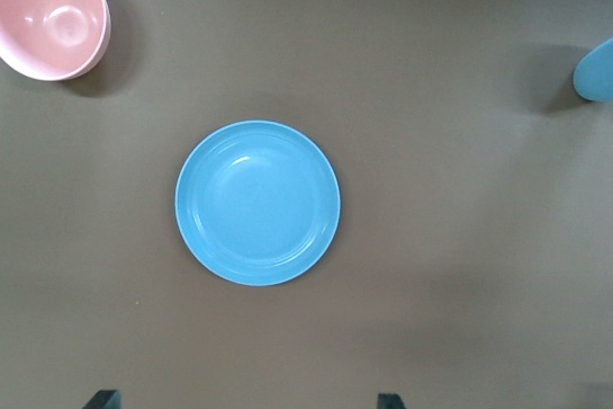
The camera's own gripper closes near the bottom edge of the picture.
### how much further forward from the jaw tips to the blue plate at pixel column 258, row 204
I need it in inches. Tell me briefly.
Close to 15.4 in.

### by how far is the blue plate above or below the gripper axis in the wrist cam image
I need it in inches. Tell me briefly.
2.6 in up relative to the gripper axis.

